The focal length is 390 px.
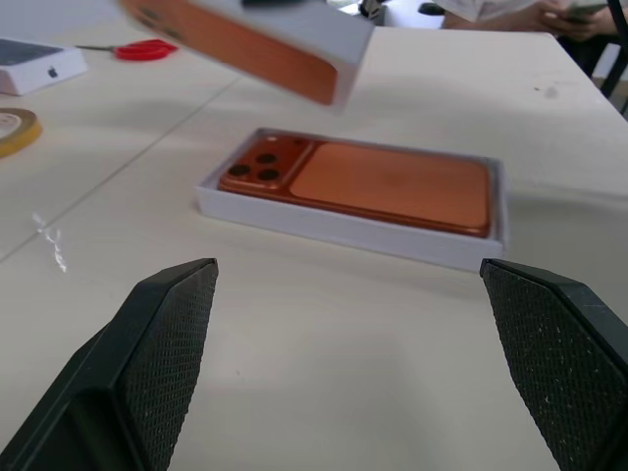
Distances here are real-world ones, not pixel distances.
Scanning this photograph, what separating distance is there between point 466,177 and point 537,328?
172 millimetres

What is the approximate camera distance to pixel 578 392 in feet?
0.214

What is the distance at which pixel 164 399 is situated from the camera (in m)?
0.068

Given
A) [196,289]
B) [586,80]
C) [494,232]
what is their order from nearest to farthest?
1. [196,289]
2. [494,232]
3. [586,80]

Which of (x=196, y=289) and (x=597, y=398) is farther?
(x=196, y=289)

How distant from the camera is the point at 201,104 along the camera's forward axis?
40.3 centimetres

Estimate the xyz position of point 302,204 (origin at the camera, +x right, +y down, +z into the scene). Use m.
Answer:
(-0.006, -0.018, 0.220)

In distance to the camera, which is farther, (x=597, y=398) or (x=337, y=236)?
(x=337, y=236)

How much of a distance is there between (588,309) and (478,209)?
148mm

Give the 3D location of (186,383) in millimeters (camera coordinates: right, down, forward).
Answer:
(-26, 30, 80)

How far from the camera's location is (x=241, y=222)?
0.800ft

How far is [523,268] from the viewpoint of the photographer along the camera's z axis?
0.089 metres

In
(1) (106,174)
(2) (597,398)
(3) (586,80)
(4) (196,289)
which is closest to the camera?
(2) (597,398)

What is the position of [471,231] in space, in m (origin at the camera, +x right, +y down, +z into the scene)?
(0.080, -0.003, 0.196)

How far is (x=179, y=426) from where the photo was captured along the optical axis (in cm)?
7.6

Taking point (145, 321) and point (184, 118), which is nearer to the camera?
point (145, 321)

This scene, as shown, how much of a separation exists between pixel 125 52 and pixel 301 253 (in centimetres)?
48.0

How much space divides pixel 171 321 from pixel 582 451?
0.245 feet

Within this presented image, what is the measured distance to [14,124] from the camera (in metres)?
0.337

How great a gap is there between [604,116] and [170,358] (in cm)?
45.0

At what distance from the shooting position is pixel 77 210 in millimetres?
261

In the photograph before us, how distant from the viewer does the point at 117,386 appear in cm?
5.6
